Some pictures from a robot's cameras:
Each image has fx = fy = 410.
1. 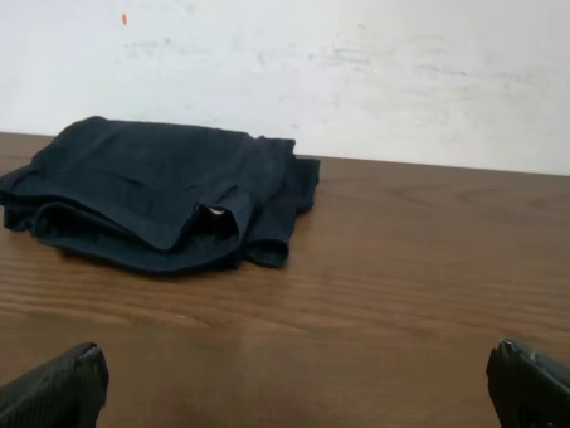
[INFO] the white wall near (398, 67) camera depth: 54.8 centimeters
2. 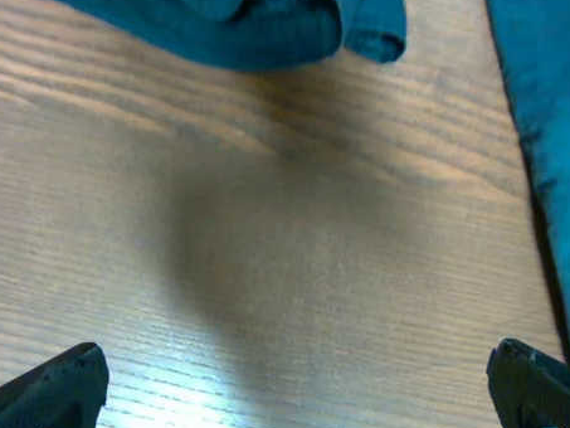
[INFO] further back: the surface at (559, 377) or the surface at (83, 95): The surface at (83, 95)
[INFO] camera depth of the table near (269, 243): 22.8 centimeters
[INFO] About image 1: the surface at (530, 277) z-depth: 40.0 centimeters
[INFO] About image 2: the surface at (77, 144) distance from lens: 22.8 centimeters
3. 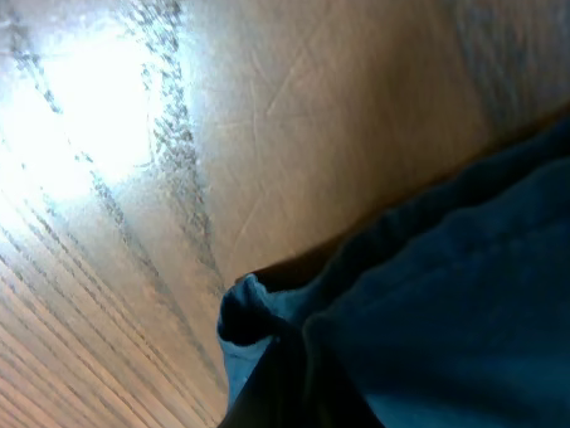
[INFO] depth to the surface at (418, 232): 7.7 centimeters
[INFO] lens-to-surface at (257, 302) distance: 9.2 centimeters
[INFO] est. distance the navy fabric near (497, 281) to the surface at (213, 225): 5.7 centimeters
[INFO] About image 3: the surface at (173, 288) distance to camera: 9.4 centimeters
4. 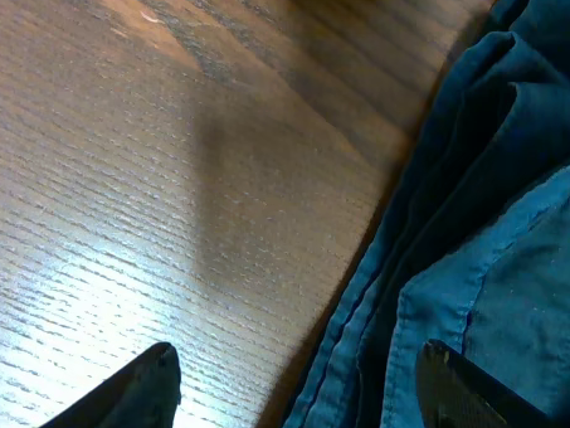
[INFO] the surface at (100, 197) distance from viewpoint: 15.9 centimeters
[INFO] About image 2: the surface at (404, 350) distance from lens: 22.4 centimeters
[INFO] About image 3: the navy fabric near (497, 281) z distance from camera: 7.8 centimeters
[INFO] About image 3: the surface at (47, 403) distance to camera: 13.0 centimeters
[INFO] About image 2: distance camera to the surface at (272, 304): 22.2 centimeters
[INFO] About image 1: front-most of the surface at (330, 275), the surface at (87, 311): The surface at (87, 311)
